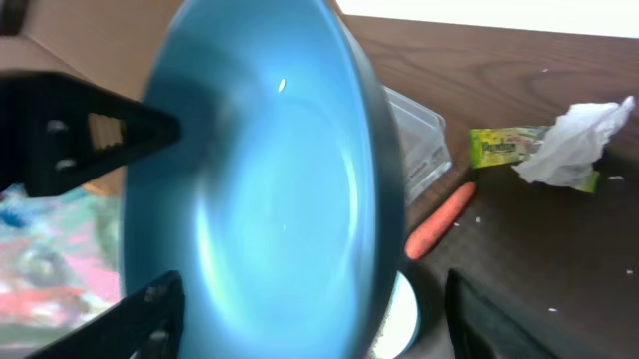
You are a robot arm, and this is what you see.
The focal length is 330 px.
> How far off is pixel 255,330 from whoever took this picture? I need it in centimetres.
Close to 15.0 centimetres.
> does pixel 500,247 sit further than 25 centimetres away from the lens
Yes.
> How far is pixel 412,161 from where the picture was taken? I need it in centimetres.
Looks like 43.4 centimetres.
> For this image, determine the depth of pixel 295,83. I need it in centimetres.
The depth is 14.5 centimetres.
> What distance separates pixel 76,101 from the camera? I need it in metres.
Maybe 0.173 metres.
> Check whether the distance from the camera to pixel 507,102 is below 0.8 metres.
Yes.
